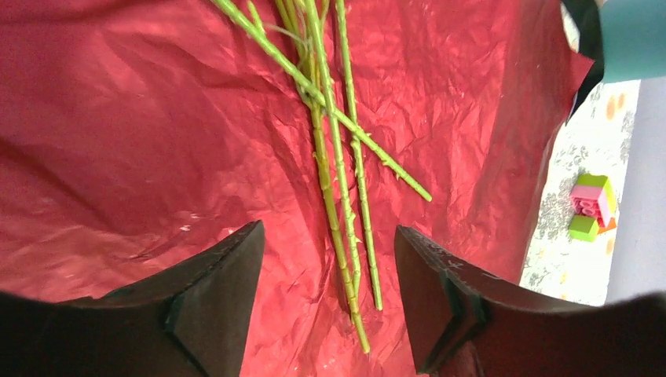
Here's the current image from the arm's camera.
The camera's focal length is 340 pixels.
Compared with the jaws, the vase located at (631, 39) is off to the right.
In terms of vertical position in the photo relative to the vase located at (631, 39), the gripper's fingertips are further down.
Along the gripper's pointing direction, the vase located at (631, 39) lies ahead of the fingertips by 11.0 inches.
